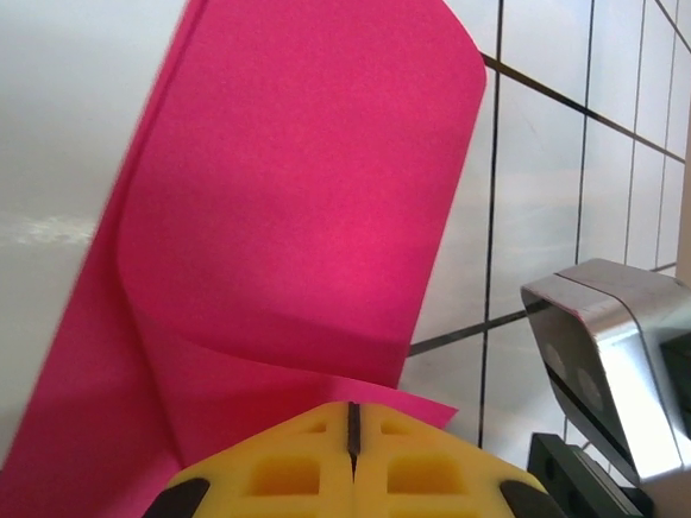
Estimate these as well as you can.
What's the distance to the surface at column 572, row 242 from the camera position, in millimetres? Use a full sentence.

The distance between the lens and the surface at column 572, row 242 is 249 millimetres.

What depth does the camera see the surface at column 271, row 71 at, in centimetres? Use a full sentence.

In this image, the depth of the surface at column 271, row 71 is roughly 10.5 centimetres.

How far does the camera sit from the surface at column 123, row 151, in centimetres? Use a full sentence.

The range from the camera to the surface at column 123, row 151 is 8.4 centimetres.

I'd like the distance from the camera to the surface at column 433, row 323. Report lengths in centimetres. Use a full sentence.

The surface at column 433, row 323 lies at roughly 16.0 centimetres from the camera.

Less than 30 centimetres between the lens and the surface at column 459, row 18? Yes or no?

yes

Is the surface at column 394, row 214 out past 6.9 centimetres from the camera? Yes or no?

yes

